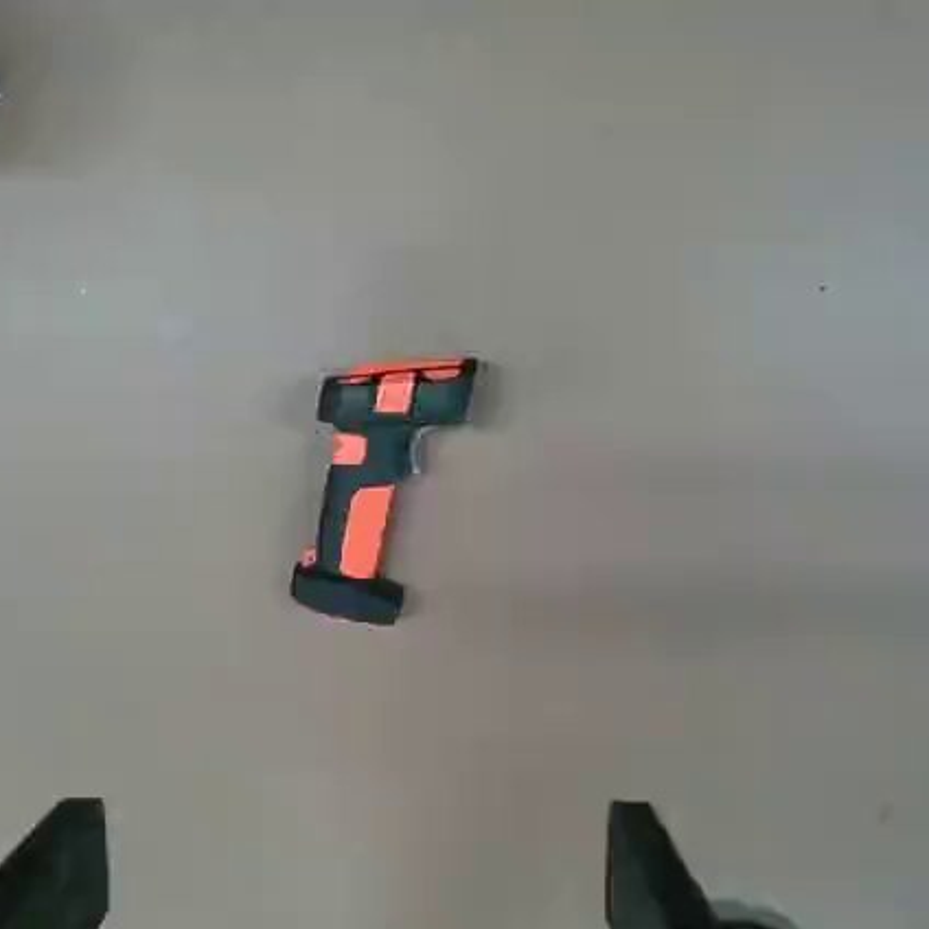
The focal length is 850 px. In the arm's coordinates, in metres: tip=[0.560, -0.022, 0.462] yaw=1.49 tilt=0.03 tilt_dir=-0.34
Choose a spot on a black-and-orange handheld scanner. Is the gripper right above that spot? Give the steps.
Black-and-orange handheld scanner: at (375, 406)
Spot straight below the gripper: (411, 506)
Offset right in the image ≈ -0.022 m
Offset up in the image ≈ 0.071 m
Image right, in the arm's axes = (cos(yaw), sin(yaw)) = (cos(1.49), sin(1.49)) = (0.081, 0.997)
Image up, in the arm's axes = (-sin(yaw), cos(yaw)) = (-0.997, 0.081)
Move = offset right × image right + offset up × image up = -0.022 × (0.081, 0.997) + 0.071 × (-0.997, 0.081) = (-0.073, -0.016) m
New position = tip + move = (0.560, -0.022) + (-0.073, -0.016) = (0.487, -0.038) m
Distance to move = √((-0.073)² + (-0.016)²) = 0.075 m
Lined up (within 0.02 m)? 0.075 ≥ 0.02, so no
